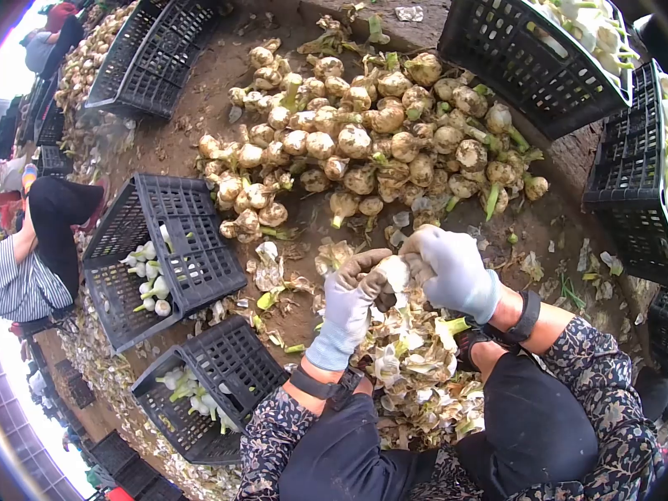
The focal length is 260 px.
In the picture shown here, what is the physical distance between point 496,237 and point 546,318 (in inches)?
11.81

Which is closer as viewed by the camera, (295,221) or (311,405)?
(311,405)

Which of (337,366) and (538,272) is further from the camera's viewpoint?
(538,272)

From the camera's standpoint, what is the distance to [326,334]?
310 millimetres

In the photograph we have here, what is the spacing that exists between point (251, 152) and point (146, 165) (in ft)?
1.596

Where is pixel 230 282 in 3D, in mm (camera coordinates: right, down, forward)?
(-225, 69, 527)

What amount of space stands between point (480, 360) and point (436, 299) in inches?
9.94

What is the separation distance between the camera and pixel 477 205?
1.553 feet

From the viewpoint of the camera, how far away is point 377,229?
1.701 ft

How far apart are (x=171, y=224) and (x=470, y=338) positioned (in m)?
0.621

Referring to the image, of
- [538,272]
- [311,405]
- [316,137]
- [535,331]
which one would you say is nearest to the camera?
[535,331]

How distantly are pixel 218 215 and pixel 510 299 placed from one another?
0.615m

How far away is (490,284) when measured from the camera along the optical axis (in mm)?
247

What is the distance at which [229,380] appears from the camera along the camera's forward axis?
0.456 metres

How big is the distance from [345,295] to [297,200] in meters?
0.310

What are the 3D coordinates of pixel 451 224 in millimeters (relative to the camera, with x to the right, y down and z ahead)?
(246, -54, 498)

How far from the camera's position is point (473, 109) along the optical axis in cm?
34.4

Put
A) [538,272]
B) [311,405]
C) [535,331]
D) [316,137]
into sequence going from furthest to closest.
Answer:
[538,272], [316,137], [311,405], [535,331]

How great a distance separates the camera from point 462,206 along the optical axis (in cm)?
47.9

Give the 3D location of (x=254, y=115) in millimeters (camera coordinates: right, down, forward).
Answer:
(-192, -319, 533)

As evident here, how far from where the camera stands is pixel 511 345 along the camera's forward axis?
0.264 meters

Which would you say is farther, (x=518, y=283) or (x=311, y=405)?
(x=518, y=283)

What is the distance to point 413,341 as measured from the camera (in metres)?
0.452
